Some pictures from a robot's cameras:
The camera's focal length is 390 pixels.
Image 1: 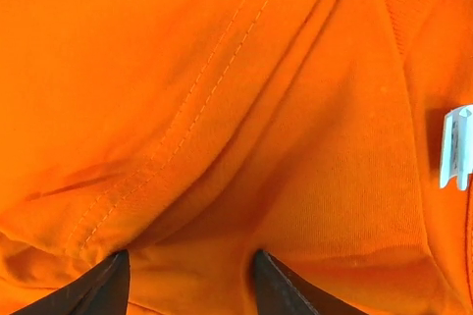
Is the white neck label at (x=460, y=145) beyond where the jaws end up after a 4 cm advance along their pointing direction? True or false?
False.
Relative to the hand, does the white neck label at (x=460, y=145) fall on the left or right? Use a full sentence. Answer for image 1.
With respect to the fingers, the white neck label at (x=460, y=145) is located on the right.
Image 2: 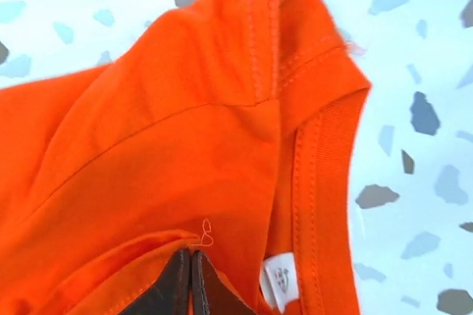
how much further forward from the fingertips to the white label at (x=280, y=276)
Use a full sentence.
Along the tool axis, the white label at (x=280, y=276) sits beyond the tool tip by 1.7 cm.
